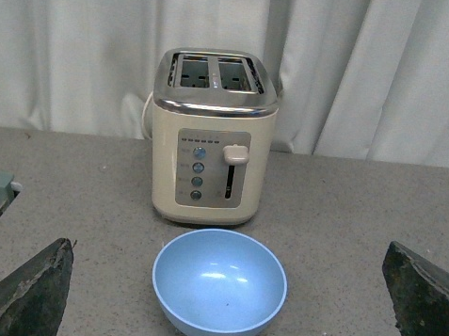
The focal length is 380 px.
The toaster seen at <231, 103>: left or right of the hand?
Right
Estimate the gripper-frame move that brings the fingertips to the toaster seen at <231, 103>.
Right by 0.037 m; down by 0.067 m; forward by 0.333 m
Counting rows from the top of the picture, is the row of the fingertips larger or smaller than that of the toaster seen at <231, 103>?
Larger
